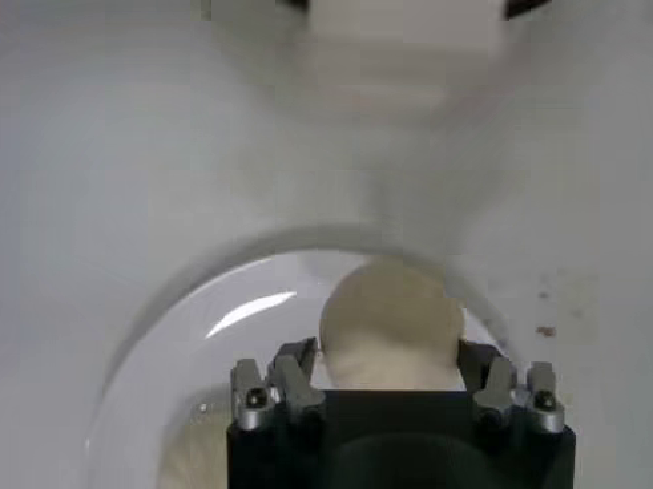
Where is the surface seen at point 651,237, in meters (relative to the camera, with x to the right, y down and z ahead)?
(0.305, -0.007, 0.381)

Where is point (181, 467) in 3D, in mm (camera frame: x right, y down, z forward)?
(-109, 169, 338)

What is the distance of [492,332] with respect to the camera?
0.367 m

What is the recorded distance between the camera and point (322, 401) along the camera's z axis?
0.152 metres

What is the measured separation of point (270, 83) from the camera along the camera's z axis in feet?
1.279

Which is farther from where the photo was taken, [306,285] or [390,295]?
[306,285]

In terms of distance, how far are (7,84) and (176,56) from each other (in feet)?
0.444

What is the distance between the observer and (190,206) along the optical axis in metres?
0.371

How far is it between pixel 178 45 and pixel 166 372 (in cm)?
27.5

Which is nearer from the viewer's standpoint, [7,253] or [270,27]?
[7,253]

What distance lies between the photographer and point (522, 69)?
402 mm

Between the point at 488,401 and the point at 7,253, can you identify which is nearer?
the point at 488,401

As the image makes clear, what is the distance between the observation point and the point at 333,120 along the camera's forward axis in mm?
386

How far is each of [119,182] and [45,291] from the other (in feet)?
0.331

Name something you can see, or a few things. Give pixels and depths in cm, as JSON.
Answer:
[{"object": "bun", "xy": [390, 327], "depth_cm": 22.7}]

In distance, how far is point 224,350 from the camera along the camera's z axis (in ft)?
1.145

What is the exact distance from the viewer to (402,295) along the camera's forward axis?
23.4 centimetres

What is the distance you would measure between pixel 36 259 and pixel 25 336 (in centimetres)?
5.9
